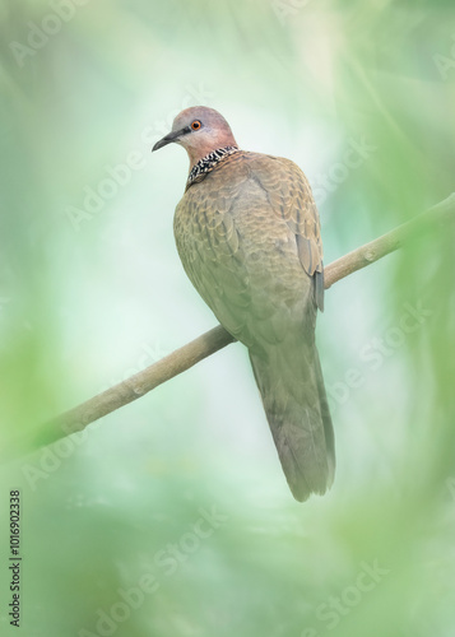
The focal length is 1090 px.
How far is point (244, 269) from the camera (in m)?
0.773
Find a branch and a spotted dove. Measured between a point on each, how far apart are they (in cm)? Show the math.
Branch: pixel (226, 338), depth ~ 77.9 cm
Spotted dove: pixel (260, 279), depth ~ 76.8 cm
Gap across the image ~ 4.8 cm
Depth gap = 77.9 - 76.8 = 1.1 cm
Straight-line distance = sqrt(gap across the image**2 + depth gap**2) = sqrt(4.8**2 + 1.1**2) = 4.9 cm
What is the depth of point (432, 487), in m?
0.575
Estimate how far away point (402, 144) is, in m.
0.650
